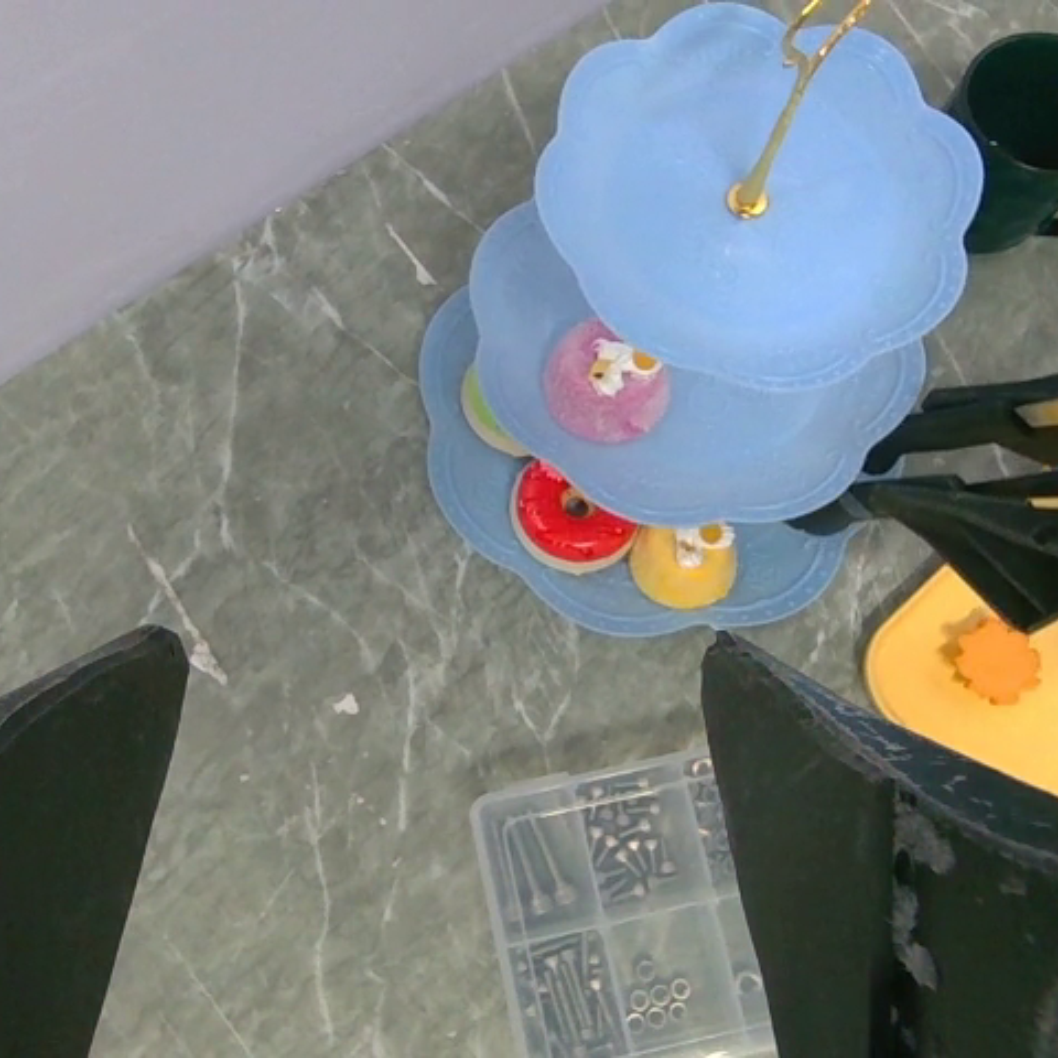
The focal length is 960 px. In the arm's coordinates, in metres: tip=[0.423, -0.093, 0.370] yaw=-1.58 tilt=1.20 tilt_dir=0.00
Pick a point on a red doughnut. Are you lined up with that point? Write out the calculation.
Red doughnut: pixel (578, 538)
Going straight down, the gripper lands at: (478, 785)
Offset right in the image ≈ 0.051 m
Offset up in the image ≈ 0.120 m
Image right, in the arm's axes = (cos(yaw), sin(yaw)) = (cos(-1.58), sin(-1.58)) = (-0.009, -1.000)
Image up, in the arm's axes = (-sin(yaw), cos(yaw)) = (1.000, -0.009)
Move = offset right * image right + offset up * image up = 0.051 * (-0.009, -1.000) + 0.120 * (1.000, -0.009) = (0.120, -0.052) m
Goal = tip + move = (0.423, -0.093) + (0.120, -0.052) = (0.543, -0.145) m
Length of the move = sqrt(0.120^2 + (-0.052)^2) = 0.131 m
Lined up (within 0.02 m)? 0.131 >= 0.02, so no
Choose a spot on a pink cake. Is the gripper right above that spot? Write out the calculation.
Pink cake: pixel (605, 380)
Going straight down, the gripper lands at: (478, 785)
Offset right in the image ≈ 0.055 m
Offset up in the image ≈ 0.157 m
Image right, in the arm's axes = (cos(yaw), sin(yaw)) = (cos(-1.58), sin(-1.58)) = (-0.009, -1.000)
Image up, in the arm's axes = (-sin(yaw), cos(yaw)) = (1.000, -0.009)
Move = offset right * image right + offset up * image up = 0.055 * (-0.009, -1.000) + 0.157 * (1.000, -0.009) = (0.157, -0.056) m
Goal = tip + move = (0.423, -0.093) + (0.157, -0.056) = (0.580, -0.149) m
Length of the move = sqrt(0.157^2 + (-0.056)^2) = 0.167 m
Lined up (within 0.02 m)? 0.167 >= 0.02, so no
